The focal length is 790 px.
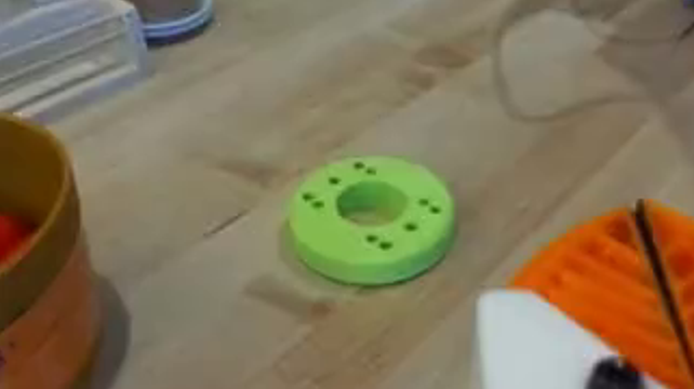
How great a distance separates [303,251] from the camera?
1.326 feet

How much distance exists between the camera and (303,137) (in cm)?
50.6

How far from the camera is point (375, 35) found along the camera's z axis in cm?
61.1

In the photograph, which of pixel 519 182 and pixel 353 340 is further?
pixel 519 182

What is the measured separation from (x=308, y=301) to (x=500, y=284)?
0.10 m

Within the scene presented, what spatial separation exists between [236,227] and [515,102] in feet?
0.70

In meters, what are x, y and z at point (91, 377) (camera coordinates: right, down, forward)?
(-0.112, 0.081, 0.365)

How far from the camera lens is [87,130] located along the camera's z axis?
0.52 m

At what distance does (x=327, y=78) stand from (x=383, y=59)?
48 millimetres

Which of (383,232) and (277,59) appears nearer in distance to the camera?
(383,232)

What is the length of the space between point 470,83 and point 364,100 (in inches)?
3.05

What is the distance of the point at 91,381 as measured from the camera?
1.193 feet

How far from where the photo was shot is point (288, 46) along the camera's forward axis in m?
0.60

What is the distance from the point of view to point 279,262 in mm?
417

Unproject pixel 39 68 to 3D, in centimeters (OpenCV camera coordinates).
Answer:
(-19.5, -8.1, 53.3)

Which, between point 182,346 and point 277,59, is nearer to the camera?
point 182,346

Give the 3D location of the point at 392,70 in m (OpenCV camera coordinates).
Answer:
(0.033, -0.090, 0.568)

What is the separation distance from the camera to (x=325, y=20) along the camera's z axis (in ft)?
2.08

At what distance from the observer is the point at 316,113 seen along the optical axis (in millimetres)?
528

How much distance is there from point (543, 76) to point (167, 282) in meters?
0.30

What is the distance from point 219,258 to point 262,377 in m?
0.08

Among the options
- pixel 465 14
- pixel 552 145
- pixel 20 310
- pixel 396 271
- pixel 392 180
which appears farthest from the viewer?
pixel 465 14

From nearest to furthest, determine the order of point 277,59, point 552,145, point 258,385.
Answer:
point 258,385, point 552,145, point 277,59
